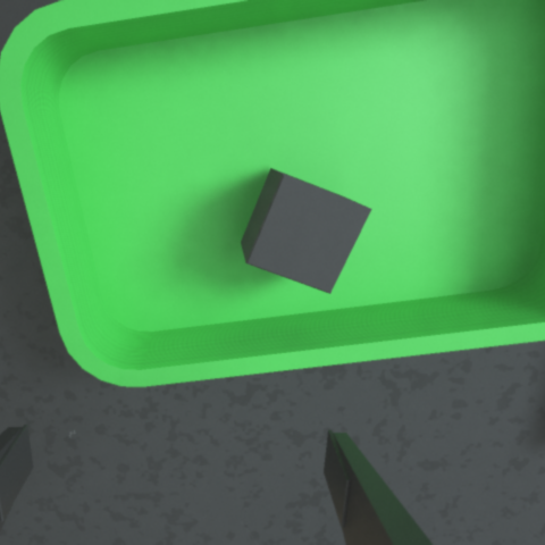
- the block vs the surface at 166,372 closer to fingers: The surface at 166,372
- the tray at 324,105 vs the surface at 466,132 closer to fingers: The tray
- lateral correction for the surface at 467,296: 127 millimetres to the right
- the surface at 467,296 observed depth: 196 millimetres
- up-down alignment to the surface at 467,296, tool frame: 15 millimetres up
